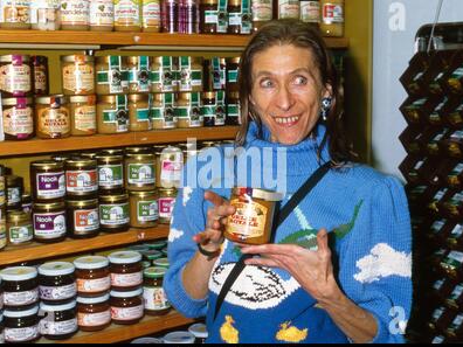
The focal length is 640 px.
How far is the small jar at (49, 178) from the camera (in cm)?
200.4
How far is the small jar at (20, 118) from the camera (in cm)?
191.3
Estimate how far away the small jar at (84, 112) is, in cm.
202.5
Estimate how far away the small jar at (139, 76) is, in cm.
213.5
